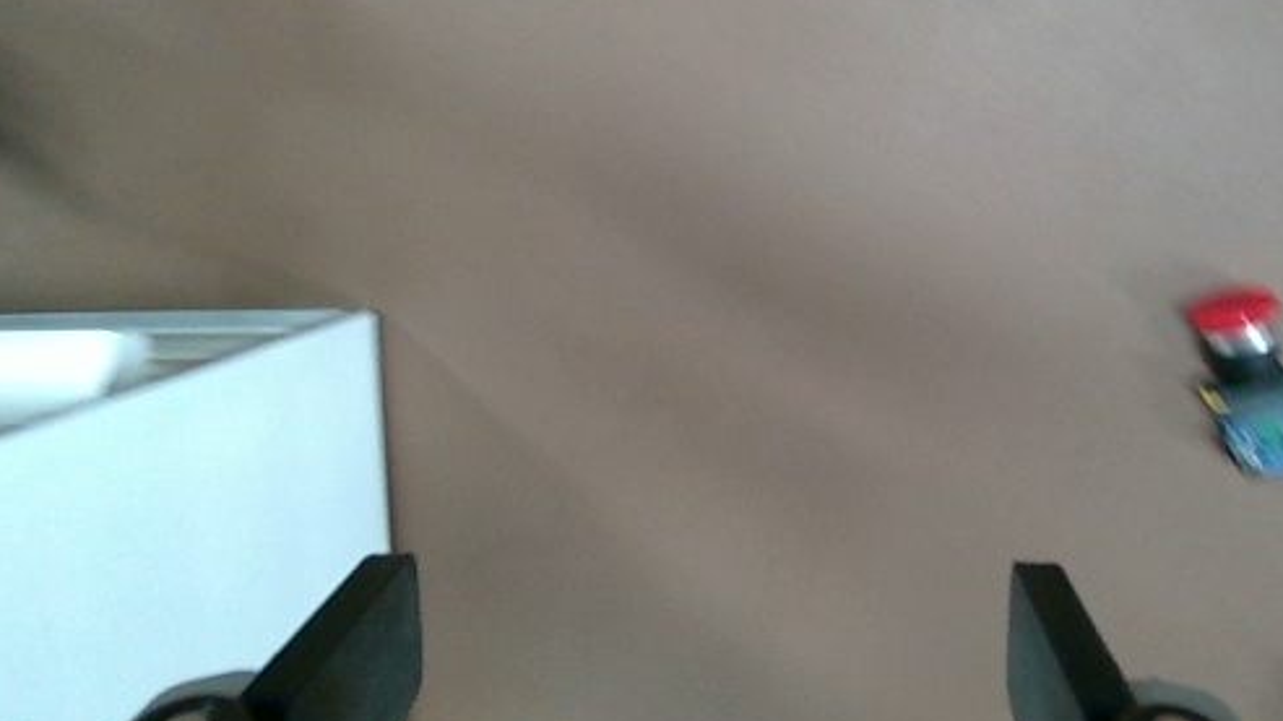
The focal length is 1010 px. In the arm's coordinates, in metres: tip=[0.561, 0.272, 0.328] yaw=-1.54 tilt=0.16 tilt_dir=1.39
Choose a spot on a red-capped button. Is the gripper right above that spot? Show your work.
Red-capped button: pixel (1232, 313)
Going straight down, the gripper lands at: (869, 286)
Gap right in the picture ≈ 0.161 m
Gap up in the picture ≈ -0.007 m
Picture right, in the arm's axes = (cos(yaw), sin(yaw)) = (cos(-1.54), sin(-1.54)) = (0.031, -1.000)
Picture up, in the arm's axes = (-sin(yaw), cos(yaw)) = (1.000, 0.031)
Move = gap right × picture right + gap up × picture up = 0.161 × (0.031, -1.000) + (-0.007) × (1.000, 0.031) = (-0.002, -0.161) m
Goal = tip + move = (0.561, 0.272) + (-0.002, -0.161) = (0.559, 0.111) m
Distance to move = √((-0.002)² + (-0.161)²) = 0.161 m
Lined up (within 0.02 m)? 0.161 ≥ 0.02, so no
